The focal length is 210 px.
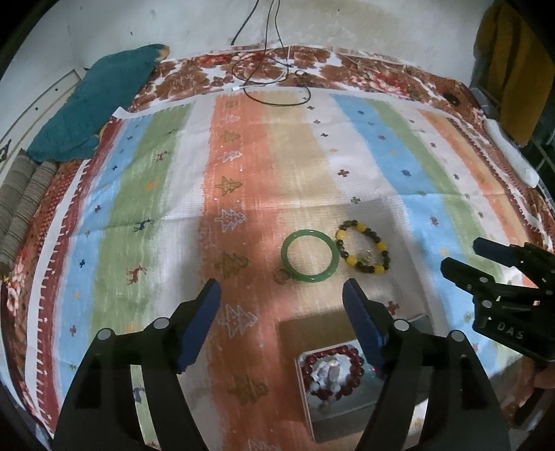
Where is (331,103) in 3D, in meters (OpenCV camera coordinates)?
(0.135, -0.332, 0.487)

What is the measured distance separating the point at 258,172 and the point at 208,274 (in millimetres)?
183

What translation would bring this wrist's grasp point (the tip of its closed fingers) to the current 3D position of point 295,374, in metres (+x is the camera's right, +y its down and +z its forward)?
(0.015, 0.120, 0.058)

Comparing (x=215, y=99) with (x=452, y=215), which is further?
(x=215, y=99)

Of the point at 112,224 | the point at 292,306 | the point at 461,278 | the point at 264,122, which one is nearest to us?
the point at 461,278

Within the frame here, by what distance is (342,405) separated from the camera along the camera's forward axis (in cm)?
16.9

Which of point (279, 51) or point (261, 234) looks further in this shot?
point (279, 51)

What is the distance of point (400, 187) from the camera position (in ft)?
1.106

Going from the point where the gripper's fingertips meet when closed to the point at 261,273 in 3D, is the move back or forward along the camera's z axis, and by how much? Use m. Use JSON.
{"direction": "forward", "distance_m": 0.121}

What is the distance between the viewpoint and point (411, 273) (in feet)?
0.839

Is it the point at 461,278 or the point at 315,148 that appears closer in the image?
the point at 461,278

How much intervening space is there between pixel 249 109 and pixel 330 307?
1.479 feet

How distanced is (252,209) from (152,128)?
37.2 centimetres

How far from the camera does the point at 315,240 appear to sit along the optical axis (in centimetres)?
28.1

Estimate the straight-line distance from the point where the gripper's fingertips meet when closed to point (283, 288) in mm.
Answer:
119

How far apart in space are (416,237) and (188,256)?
0.333 m

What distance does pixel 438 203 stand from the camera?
0.325m

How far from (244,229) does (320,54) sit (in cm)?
79.9

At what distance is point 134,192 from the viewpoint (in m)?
0.311

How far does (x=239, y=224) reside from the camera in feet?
0.936

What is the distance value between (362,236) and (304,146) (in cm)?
20.2

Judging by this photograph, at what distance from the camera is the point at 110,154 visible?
373 mm

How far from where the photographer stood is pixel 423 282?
24.7 cm

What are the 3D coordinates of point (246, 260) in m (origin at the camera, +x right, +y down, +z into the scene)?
(-0.043, 0.039, 0.258)

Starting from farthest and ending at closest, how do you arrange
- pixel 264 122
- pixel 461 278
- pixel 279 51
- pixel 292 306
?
pixel 279 51 → pixel 264 122 → pixel 292 306 → pixel 461 278

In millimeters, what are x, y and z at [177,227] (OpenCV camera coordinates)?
(-146, -3, 278)

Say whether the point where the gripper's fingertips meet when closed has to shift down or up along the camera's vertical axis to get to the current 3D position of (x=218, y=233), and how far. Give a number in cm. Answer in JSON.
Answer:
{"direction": "up", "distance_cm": 2.9}
